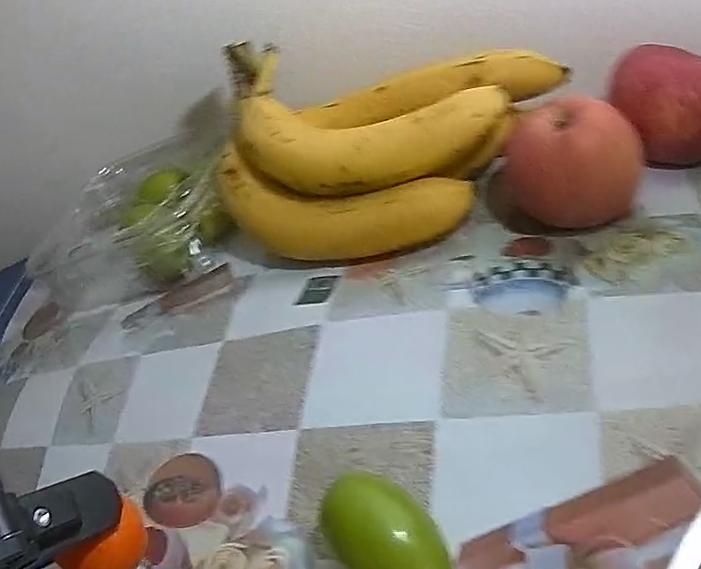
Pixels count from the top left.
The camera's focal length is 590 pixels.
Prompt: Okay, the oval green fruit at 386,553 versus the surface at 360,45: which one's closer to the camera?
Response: The oval green fruit at 386,553, I think.

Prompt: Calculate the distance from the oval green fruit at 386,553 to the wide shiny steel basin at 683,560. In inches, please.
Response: Roughly 3.7 inches.

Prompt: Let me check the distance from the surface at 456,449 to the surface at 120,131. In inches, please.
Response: 16.7 inches

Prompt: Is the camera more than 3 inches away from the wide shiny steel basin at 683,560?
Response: Yep.

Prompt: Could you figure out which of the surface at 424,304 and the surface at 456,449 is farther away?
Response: The surface at 424,304 is the more distant one.

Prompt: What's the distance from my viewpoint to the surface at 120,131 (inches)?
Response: Looks like 19.3 inches.

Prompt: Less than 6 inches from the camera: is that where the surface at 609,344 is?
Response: Nope.

